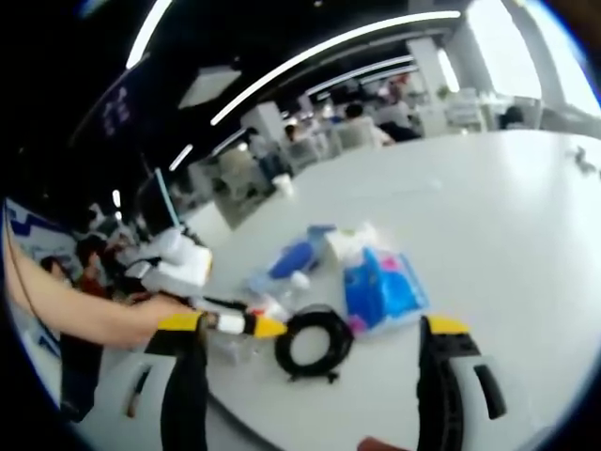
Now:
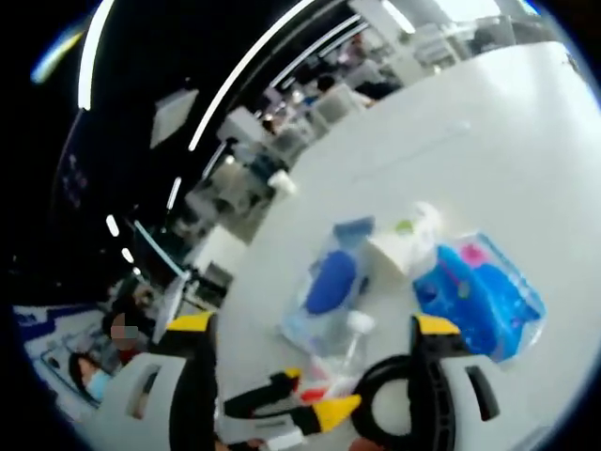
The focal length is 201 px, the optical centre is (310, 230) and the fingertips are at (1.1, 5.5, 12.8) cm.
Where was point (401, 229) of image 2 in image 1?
[345, 233]
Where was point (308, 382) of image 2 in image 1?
[256, 304]
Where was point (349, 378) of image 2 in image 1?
[282, 309]
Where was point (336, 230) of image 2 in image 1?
[309, 229]
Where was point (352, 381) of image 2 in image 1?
[284, 314]
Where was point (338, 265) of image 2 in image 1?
[301, 251]
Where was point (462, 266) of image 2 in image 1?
[376, 266]
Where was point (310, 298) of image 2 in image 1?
[274, 268]
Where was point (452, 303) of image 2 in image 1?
[362, 288]
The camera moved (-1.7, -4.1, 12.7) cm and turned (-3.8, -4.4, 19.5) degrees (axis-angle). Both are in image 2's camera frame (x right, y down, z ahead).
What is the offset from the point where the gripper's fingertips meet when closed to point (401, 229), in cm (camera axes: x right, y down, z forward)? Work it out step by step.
Same point in image 1: (345, 233)
Lens distortion: too large to triangulate
Depth ≈ 19.6 cm
Right of the camera ≈ 9.6 cm
Down from the camera ≈ 0.0 cm
From the fingertips = (right, down, depth) - fingertips = (9.6, 0.0, 19.6) - (1.1, 5.5, 12.8) = (8.5, -5.5, 6.8) cm
Would closing now pinch that exact spot? no
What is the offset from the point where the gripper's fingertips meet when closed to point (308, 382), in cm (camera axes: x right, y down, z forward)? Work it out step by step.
Same point in image 1: (256, 304)
Lens distortion: too large to triangulate
Depth ≈ 15.5 cm
Right of the camera ≈ -0.2 cm
Down from the camera ≈ 15.0 cm
From the fingertips = (right, down, depth) - fingertips = (-0.2, 15.0, 15.5) - (1.1, 5.5, 12.8) = (-1.3, 9.5, 2.7) cm
Would closing now pinch that exact spot? no
